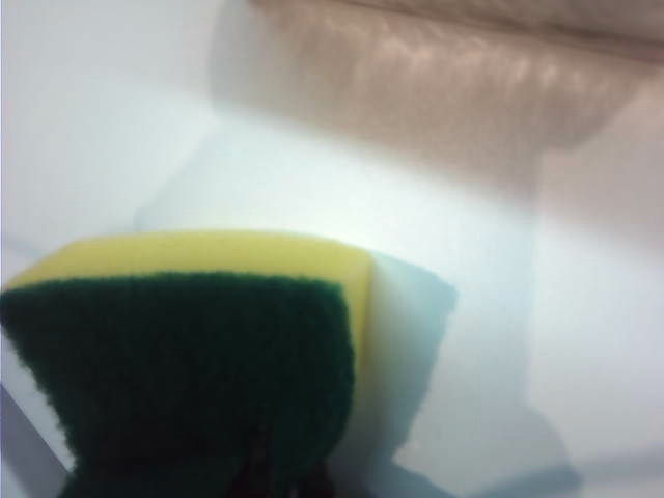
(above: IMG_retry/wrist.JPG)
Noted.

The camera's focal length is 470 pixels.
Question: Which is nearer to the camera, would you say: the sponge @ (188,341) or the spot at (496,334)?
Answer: The spot at (496,334)

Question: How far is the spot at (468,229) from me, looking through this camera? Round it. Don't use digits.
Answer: Eight centimetres

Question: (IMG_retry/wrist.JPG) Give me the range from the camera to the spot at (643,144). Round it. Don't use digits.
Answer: Six centimetres

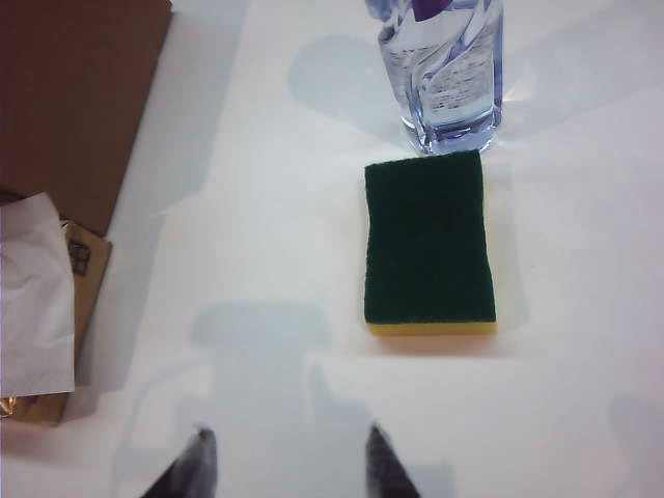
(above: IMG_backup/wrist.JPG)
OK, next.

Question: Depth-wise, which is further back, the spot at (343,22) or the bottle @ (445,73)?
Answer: The spot at (343,22)

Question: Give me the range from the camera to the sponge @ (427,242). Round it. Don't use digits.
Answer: Twenty-seven centimetres

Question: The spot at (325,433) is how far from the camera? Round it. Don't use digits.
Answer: Twenty-seven centimetres

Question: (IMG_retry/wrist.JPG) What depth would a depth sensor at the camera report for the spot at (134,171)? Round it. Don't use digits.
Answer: Twelve centimetres

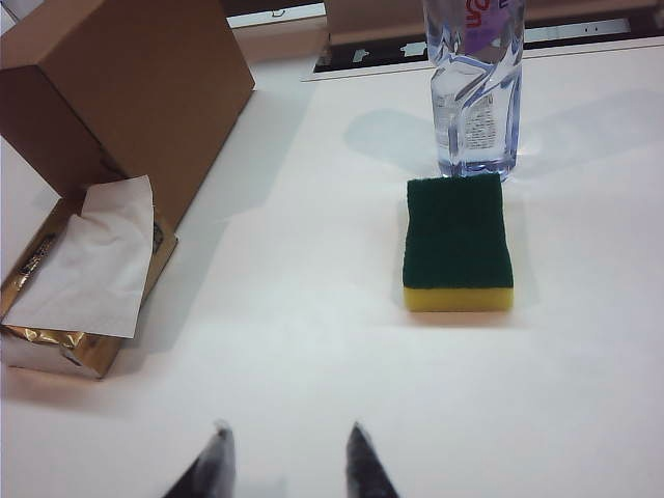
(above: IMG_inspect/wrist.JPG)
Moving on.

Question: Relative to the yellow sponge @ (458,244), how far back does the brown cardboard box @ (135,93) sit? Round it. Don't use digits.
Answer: Six centimetres

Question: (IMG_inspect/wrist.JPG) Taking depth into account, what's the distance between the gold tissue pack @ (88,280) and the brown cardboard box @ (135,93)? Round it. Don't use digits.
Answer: Sixteen centimetres

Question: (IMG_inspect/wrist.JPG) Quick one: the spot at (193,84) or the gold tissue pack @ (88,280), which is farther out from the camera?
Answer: The spot at (193,84)

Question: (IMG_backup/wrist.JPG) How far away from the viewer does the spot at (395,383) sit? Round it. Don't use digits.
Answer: Twenty-seven centimetres

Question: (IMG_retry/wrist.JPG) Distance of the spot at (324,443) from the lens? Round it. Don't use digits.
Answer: Nine centimetres

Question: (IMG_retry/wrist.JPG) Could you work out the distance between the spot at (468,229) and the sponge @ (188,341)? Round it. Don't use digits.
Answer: Six centimetres

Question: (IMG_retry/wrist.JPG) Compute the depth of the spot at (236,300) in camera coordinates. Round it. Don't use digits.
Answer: Nine centimetres

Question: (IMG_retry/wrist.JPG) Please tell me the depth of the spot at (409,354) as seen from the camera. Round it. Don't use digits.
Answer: Eight centimetres

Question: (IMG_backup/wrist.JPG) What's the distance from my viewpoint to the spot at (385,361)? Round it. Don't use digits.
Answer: Twenty-eight centimetres

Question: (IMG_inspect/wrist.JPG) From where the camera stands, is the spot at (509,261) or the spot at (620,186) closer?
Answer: The spot at (509,261)

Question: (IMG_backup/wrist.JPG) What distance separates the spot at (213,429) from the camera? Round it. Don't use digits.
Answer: Twenty-nine centimetres

